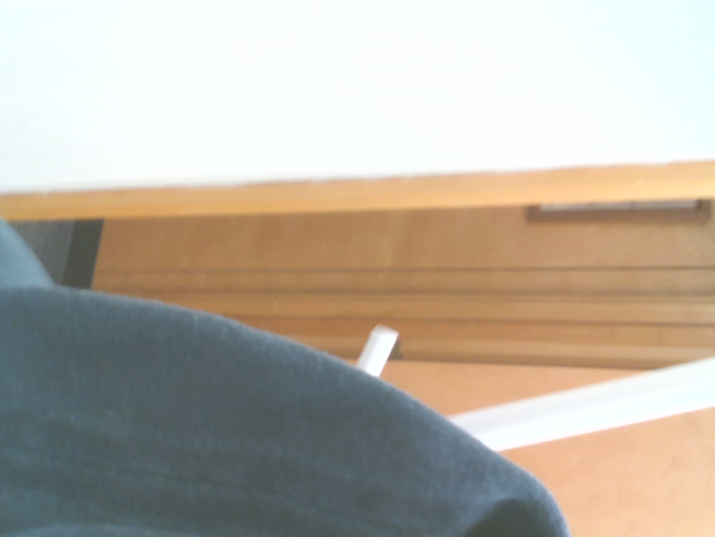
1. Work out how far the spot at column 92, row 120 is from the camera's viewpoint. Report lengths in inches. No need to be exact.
25 in, roughly.
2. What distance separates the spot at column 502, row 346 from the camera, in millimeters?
Approximately 1535 mm.
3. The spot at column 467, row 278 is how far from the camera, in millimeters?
I'd estimate 1627 mm.
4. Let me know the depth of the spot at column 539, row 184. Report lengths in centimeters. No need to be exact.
About 64 cm.
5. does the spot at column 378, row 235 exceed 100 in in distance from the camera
No.
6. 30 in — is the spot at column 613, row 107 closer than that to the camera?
Yes.
